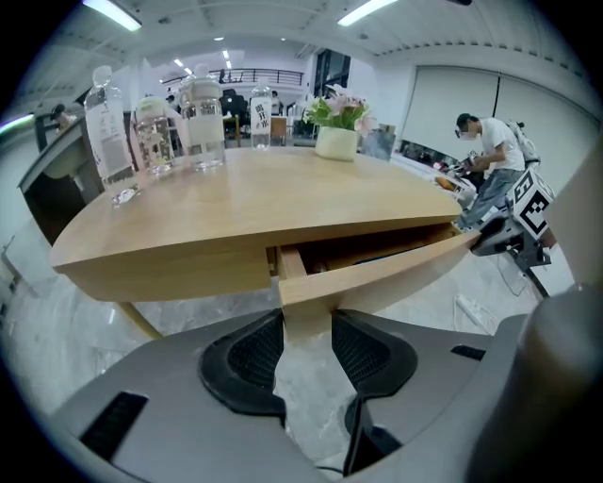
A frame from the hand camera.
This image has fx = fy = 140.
The camera sees the flower pot at (x=336, y=141) at a depth of 294 mm.
Relative to the camera, the spot at (x=389, y=190) sits at a depth of 199 mm.
From the lens, the spot at (x=383, y=216) is about 130 mm away.
Along the camera's viewing axis, the spot at (x=416, y=169) is 2241 mm out.
The distance from the camera to the spot at (x=185, y=316) comes out to 397 mm.
